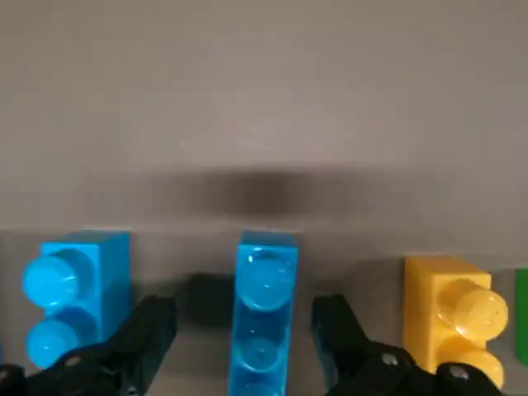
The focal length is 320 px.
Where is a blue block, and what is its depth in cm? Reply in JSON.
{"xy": [77, 280], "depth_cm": 15.4}
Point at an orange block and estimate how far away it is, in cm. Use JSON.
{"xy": [454, 313], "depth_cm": 15.6}
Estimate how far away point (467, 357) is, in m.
0.16
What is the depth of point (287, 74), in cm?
19.4
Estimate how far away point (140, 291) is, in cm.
20.7
